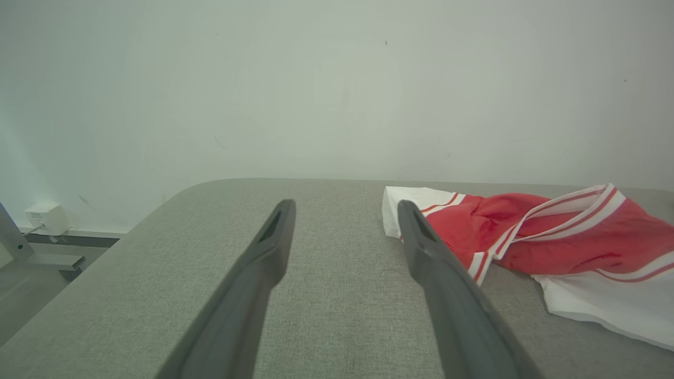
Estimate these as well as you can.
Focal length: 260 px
the depth at the garment at (527, 237) (mm)? No need to be exact. Just the number. 251
Find the distance between point (396, 321) and the camera. [mm] No need to be exact. Just the number. 223
I'd like the distance from the camera to point (462, 132). [mm] No need to be exact. Just the number. 616
distance from camera to point (271, 125) (mm)? No need to be exact. Just the number. 627
What's the camera depth reading for point (546, 195) (mm)? No need to be exact. Just the number. 430
Find the distance between point (459, 206) and the camera. [mm] No need to be exact. Just the number. 274
Under 110mm from the camera, point (348, 272)? Reply YES or NO. NO
what is distance of point (346, 279) to the camera
[mm] No need to be exact. Just the number. 263
